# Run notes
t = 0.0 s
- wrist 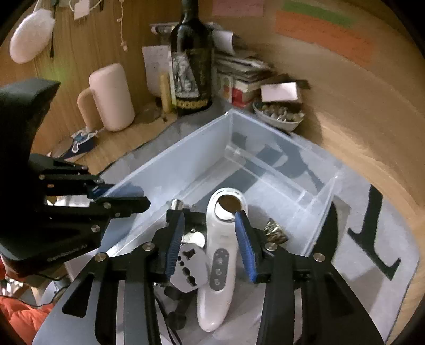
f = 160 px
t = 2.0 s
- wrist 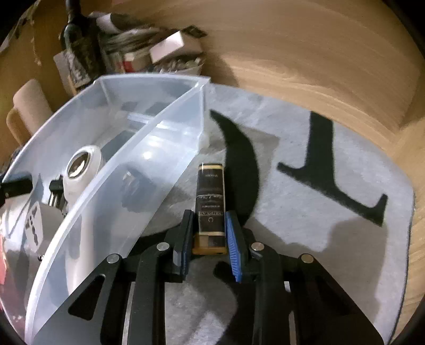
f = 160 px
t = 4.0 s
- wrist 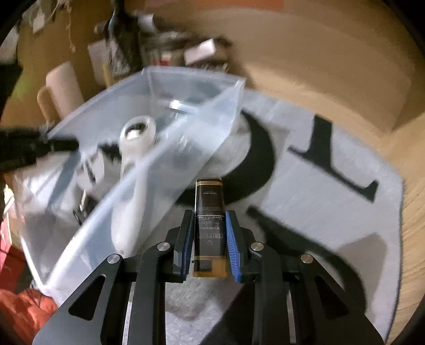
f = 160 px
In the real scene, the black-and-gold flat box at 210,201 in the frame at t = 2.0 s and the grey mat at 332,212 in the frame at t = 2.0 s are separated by 0.120 meters, point to point.
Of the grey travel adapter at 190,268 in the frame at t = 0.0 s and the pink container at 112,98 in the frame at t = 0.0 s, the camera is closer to the grey travel adapter.
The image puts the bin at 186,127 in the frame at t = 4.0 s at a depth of 0.112 meters.
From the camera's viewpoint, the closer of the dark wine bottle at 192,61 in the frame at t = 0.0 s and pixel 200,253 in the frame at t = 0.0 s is pixel 200,253 in the frame at t = 0.0 s.
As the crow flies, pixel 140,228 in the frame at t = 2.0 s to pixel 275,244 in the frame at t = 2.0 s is 0.107 meters.
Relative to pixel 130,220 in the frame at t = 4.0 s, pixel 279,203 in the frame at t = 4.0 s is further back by 0.056 meters.
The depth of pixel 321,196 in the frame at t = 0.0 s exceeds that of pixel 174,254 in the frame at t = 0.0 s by 0.081 meters.
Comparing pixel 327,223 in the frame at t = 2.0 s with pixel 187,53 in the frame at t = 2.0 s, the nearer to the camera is pixel 327,223 in the frame at t = 2.0 s.
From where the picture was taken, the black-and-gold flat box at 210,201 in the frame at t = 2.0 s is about 0.121 meters away.
